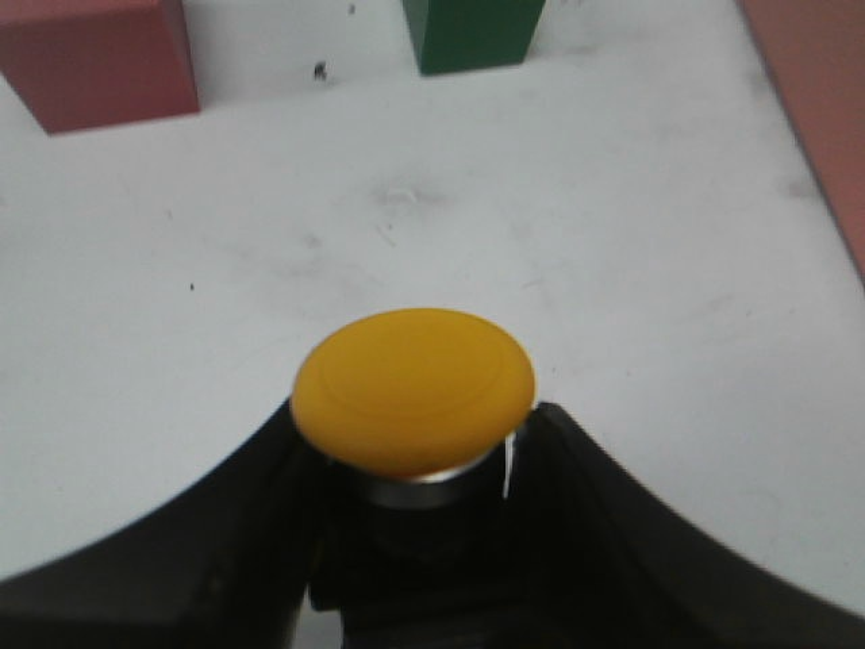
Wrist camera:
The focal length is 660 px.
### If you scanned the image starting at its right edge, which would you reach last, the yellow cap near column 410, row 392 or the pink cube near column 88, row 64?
the pink cube

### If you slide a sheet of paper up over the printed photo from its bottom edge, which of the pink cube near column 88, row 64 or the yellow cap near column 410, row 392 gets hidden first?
the yellow cap

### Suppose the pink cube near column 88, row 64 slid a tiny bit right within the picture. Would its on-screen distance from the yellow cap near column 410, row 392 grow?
no

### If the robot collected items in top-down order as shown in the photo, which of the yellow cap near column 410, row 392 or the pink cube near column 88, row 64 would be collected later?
the yellow cap

